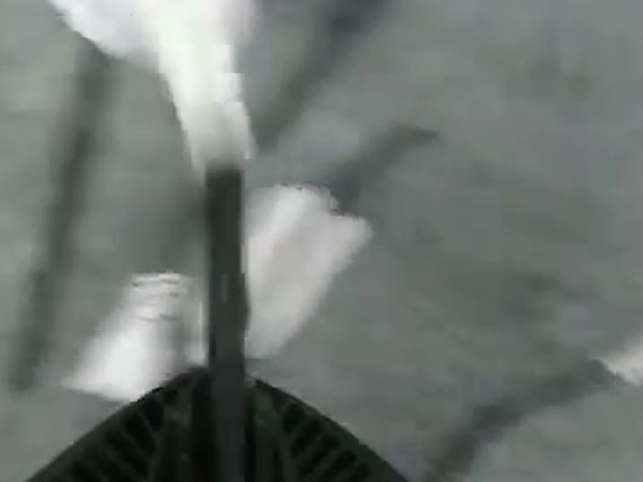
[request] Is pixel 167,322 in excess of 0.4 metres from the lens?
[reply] no
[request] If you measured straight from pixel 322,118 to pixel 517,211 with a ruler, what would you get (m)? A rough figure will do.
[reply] about 0.08 metres
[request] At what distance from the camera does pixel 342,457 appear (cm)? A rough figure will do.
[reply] about 11 centimetres
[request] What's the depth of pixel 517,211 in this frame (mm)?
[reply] about 279 millimetres
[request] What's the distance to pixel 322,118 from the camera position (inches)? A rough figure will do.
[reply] about 10 inches
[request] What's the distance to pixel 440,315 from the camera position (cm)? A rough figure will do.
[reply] about 27 centimetres
